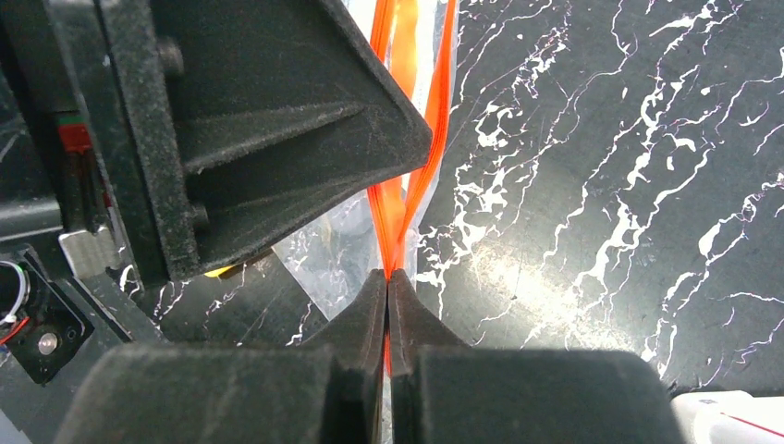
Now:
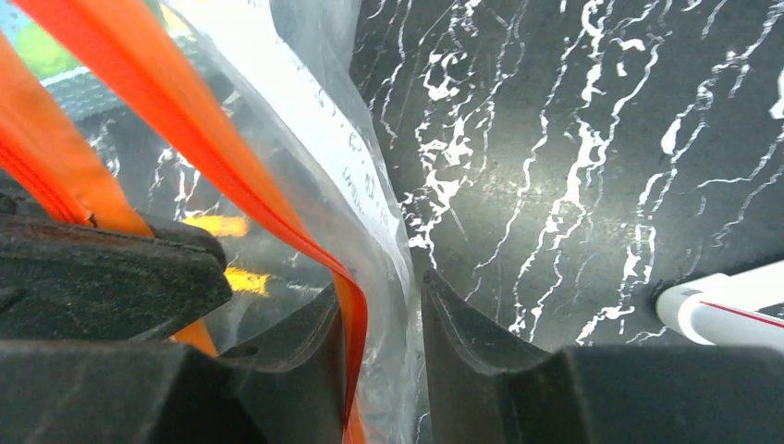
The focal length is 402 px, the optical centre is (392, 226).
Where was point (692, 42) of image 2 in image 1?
[744, 155]
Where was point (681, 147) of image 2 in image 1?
[717, 252]
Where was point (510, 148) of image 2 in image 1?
[545, 210]
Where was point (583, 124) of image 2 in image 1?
[623, 205]
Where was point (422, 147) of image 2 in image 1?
[458, 186]
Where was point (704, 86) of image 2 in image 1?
[749, 199]
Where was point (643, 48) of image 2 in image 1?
[695, 149]
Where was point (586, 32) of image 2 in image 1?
[642, 121]
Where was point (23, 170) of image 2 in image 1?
moved
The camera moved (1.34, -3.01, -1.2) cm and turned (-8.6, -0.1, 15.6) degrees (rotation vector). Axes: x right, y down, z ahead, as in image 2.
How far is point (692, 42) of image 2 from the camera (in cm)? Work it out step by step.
In image 1: (744, 155)
Lens distortion: small
Without the rotation = (744, 155) rotated by (8.6, 0.1, -15.6) degrees = (723, -9)
Disparity in y = -9 - 42 = -51 px
Pixels from centre = -9 - 226 = -235 px
Depth = (focal length * move down - pixels from centre * move ahead) / disparity = (402 * (-3.01) - (-235) * (-1.2)) / (-51) = (-1210.02 - 282) / (-51) = -1492.02 / (-51) = 29.3 cm
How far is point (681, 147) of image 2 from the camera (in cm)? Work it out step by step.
In image 1: (717, 252)
Lens distortion: small
Without the rotation = (717, 252) rotated by (8.6, 0.1, -15.6) degrees = (711, 102)
Disparity in y = 102 - 147 = -45 px
Pixels from centre = 102 - 226 = -124 px
Depth = (focal length * move down - pixels from centre * move ahead) / disparity = (402 * (-3.01) - (-124) * (-1.2)) / (-45) = (-1210.02 - 148.8) / (-45) = -1358.82 / (-45) = 30.2 cm
